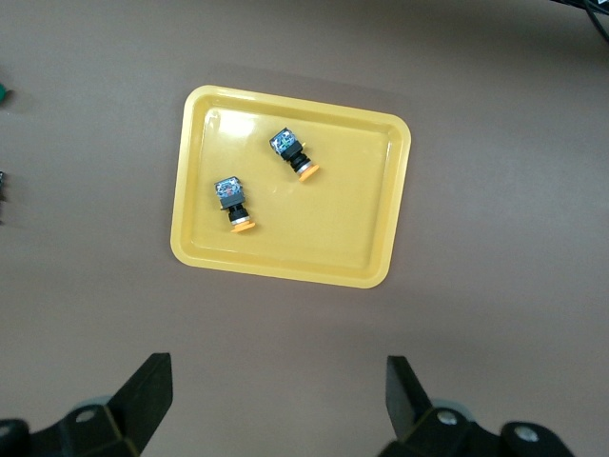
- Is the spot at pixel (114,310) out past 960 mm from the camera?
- nope
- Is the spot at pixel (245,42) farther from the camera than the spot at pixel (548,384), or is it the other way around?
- Probably the spot at pixel (548,384).
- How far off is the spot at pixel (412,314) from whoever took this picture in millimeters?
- Close to 605 mm.
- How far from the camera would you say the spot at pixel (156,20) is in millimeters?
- Around 533 mm.
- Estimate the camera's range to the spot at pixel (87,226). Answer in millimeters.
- 562 mm, roughly.
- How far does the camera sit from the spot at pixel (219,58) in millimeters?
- The spot at pixel (219,58) sits about 544 mm away.
